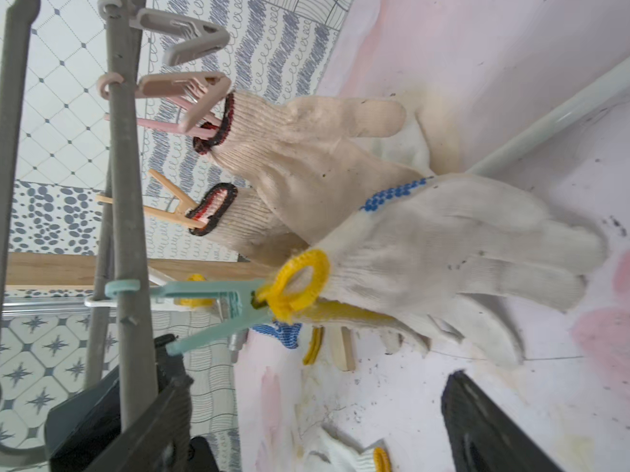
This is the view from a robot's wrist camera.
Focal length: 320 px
What side-to-side motion aligns the claw with the plain white knitted glove located at x=448, y=236?
A: left: 7.6cm
B: right: 7.6cm
Answer: B
Moving forward 6cm along where it's aimed, does the hand stay short of the plain white knitted glove located at x=448, y=236?
A: No
B: Yes
Answer: B
Tell me whether the jaws would still fall short of the cream glove located at x=288, y=147 once pushed 10cm along their axis.
A: Yes
B: No
Answer: A
how much to nudge the hand left or right for the cream glove located at x=288, y=147
Answer: left: 1.9cm
In image space from the wrist cam, does the gripper go up or down toward the cream glove located at x=288, y=147?
A: down
B: up
Answer: B
